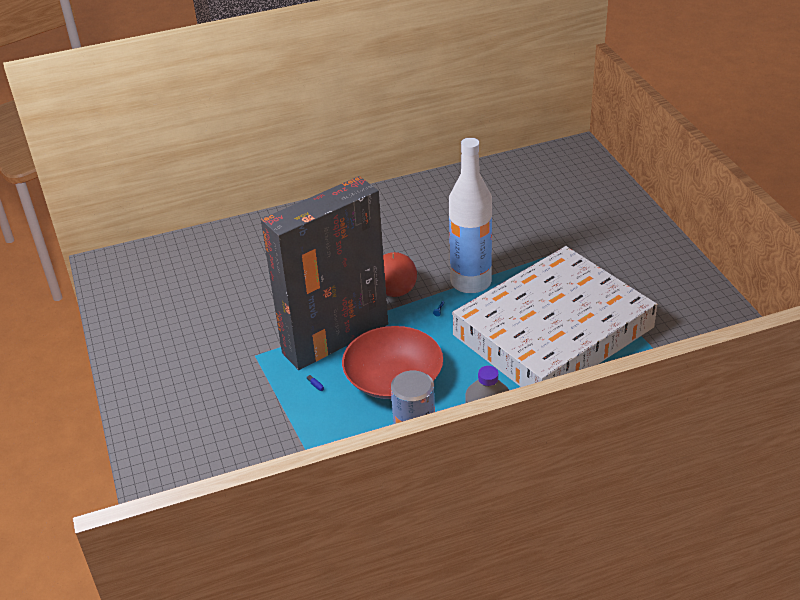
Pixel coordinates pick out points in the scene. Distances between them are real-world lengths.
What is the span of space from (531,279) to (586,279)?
0.318 feet

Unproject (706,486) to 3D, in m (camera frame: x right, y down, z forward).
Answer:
(0.396, 0.241, 1.430)

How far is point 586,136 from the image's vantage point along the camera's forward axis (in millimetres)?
2416

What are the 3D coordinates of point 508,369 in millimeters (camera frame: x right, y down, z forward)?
(181, 116, 1851)

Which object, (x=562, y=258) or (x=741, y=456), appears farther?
(x=562, y=258)

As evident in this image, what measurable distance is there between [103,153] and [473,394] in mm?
882

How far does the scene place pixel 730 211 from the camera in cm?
196.1

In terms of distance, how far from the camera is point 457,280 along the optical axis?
2027 mm

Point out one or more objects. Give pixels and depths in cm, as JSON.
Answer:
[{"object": "bottle", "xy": [470, 225], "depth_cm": 193.3}, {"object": "bowl", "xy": [389, 358], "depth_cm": 190.5}]

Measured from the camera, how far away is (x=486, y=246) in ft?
6.486

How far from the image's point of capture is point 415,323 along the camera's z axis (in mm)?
1977

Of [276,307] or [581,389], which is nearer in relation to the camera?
[581,389]

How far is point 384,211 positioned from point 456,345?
0.425 m

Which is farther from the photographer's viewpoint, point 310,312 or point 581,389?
point 310,312

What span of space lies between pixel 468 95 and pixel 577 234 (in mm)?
374

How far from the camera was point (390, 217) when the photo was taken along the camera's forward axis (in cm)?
222.4

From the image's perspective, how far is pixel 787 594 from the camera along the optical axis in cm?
169.4

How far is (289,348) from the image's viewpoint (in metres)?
1.889
